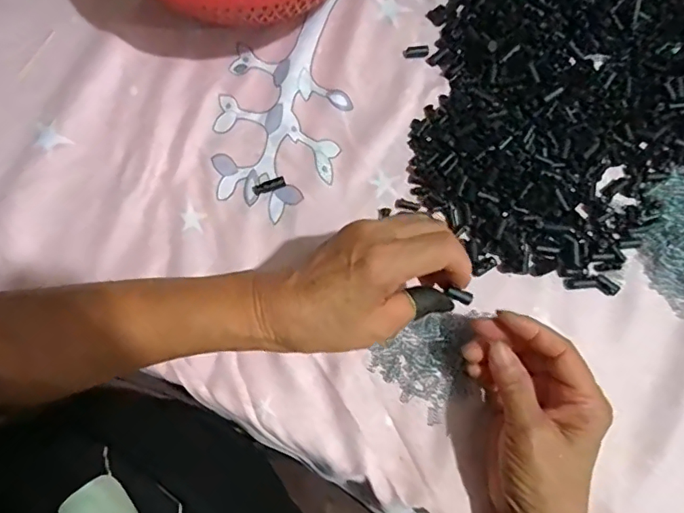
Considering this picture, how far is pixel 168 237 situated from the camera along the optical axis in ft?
1.30

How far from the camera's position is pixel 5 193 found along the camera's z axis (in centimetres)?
39.5

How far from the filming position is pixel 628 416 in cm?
38.2

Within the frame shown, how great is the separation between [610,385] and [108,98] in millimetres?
461

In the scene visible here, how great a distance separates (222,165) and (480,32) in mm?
249

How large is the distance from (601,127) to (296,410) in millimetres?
333

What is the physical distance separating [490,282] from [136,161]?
30.1 centimetres

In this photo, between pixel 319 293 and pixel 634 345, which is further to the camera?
pixel 634 345

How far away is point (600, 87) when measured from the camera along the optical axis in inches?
17.17

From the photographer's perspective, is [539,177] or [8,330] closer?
[8,330]

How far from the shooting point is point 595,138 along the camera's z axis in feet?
1.40

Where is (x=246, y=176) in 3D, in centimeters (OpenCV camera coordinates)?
(-7.9, -6.6, 41.7)

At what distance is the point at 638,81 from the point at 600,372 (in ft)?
0.80

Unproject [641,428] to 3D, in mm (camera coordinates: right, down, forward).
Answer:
(216, 124, 379)

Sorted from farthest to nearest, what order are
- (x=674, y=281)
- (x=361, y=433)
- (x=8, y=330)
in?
1. (x=674, y=281)
2. (x=361, y=433)
3. (x=8, y=330)

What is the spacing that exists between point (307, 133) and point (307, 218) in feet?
0.25

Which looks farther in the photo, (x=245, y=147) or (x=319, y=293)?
(x=245, y=147)

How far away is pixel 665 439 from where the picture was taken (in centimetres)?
37.6

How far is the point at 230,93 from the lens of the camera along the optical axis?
0.43m

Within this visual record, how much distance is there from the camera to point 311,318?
0.974 feet

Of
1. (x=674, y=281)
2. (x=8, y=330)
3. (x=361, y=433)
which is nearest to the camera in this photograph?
(x=8, y=330)

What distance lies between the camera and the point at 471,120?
1.377ft

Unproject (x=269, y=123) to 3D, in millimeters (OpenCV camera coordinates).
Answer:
(-62, -113, 430)
